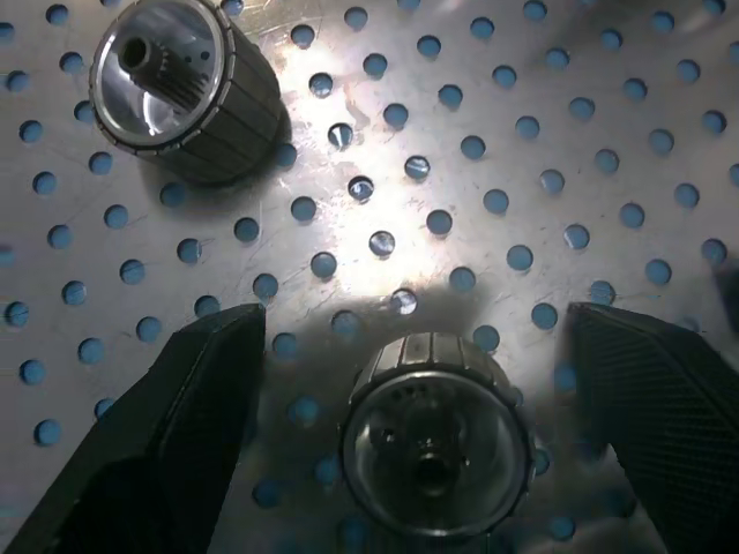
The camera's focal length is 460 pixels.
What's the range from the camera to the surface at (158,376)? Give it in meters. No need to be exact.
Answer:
approx. 0.07 m
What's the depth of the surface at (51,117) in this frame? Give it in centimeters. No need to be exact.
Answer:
approx. 12 cm
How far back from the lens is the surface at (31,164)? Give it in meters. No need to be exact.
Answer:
approx. 0.11 m
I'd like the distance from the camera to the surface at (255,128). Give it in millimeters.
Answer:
approx. 101 mm
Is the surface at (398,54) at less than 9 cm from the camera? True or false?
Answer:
false
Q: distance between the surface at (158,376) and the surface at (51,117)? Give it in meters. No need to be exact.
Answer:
approx. 0.09 m
